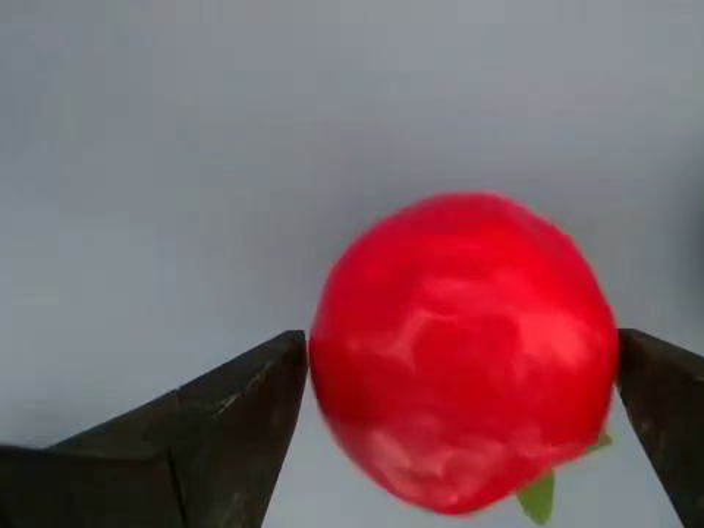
wrist cam: the glossy red fruit above or below the jaws' center line, how far
Answer:
Up: 1.4 cm.
